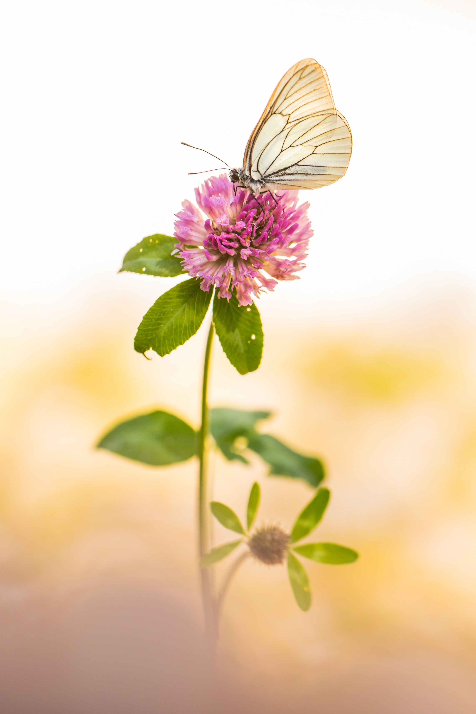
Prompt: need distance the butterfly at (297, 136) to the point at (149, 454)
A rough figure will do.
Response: 9 cm.

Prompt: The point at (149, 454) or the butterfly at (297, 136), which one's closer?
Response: The butterfly at (297, 136).

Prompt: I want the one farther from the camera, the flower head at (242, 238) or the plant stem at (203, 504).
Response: The plant stem.

